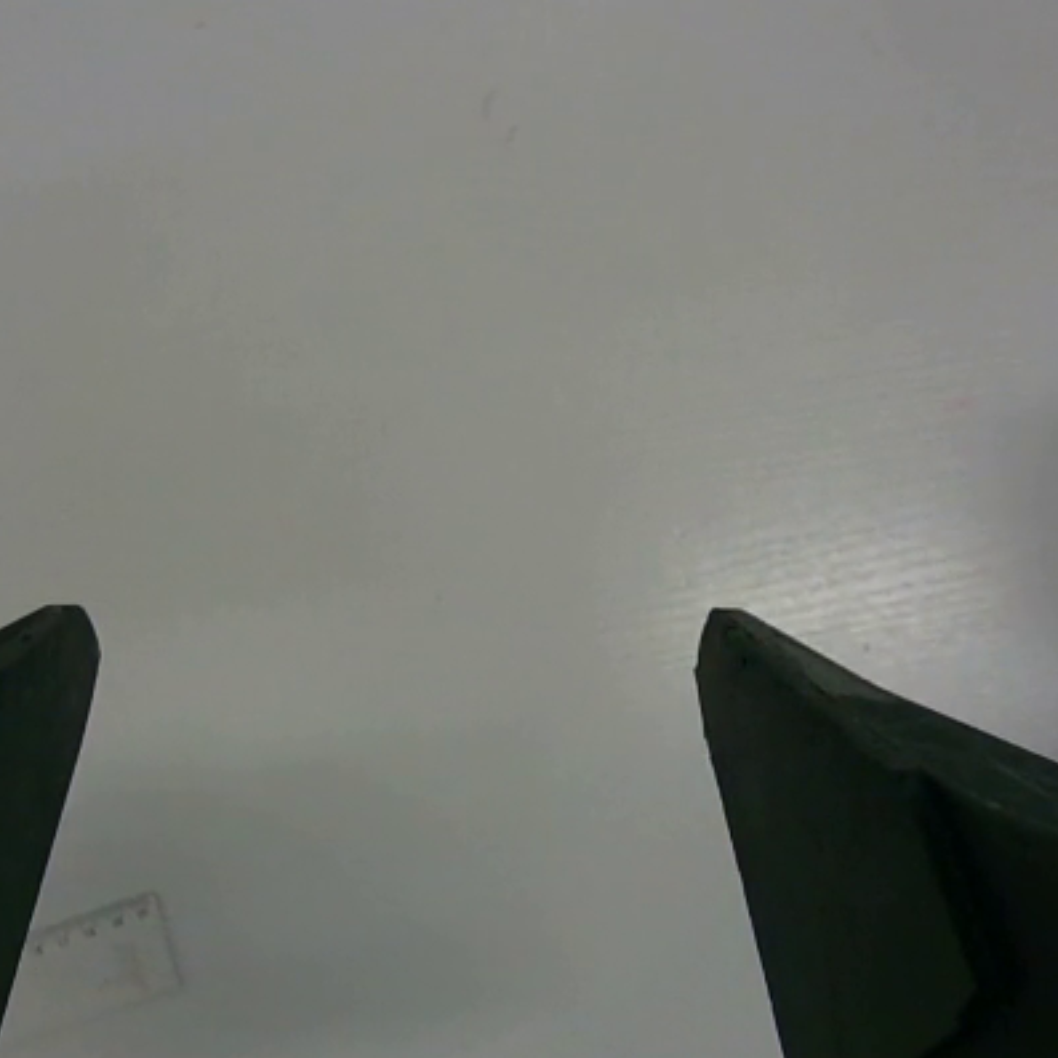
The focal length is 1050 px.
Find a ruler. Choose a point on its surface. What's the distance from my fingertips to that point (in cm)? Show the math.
Where the fingertips would meet: at (389, 627), depth ~ 14.9 cm
Ruler: at (99, 963), depth ~ 35.3 cm
Ahead = object depth - fingertip depth = 35.3 - 14.9 = 20.4 cm
Right of the fingertips ~ -10.7 cm
Down from the fingertips ~ 13.8 cm
Total distance = sqrt(ahead**2 + right**2 + down**2) = sqrt(20.4**2 + (-10.7)**2 + 13.8**2) = 26.9 cm
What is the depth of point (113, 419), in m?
0.39
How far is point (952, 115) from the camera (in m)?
0.38
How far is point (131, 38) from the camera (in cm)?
42.5
